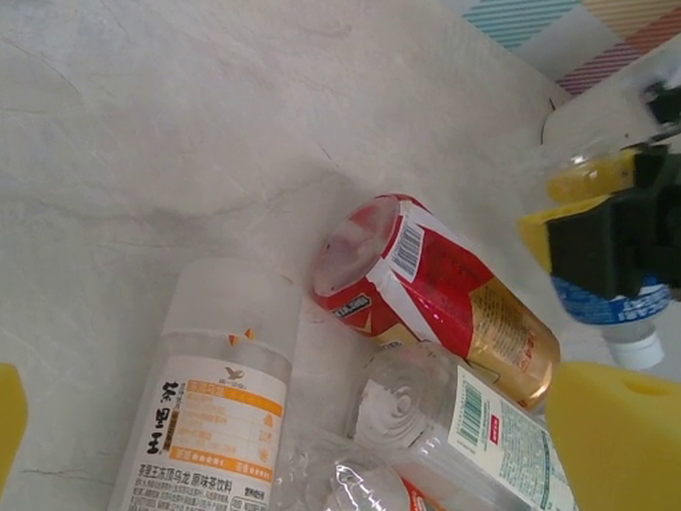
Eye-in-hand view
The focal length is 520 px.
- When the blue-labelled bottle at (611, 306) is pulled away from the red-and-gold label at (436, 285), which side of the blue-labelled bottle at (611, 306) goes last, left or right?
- Left
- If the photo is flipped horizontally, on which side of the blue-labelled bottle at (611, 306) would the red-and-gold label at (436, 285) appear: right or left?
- Right
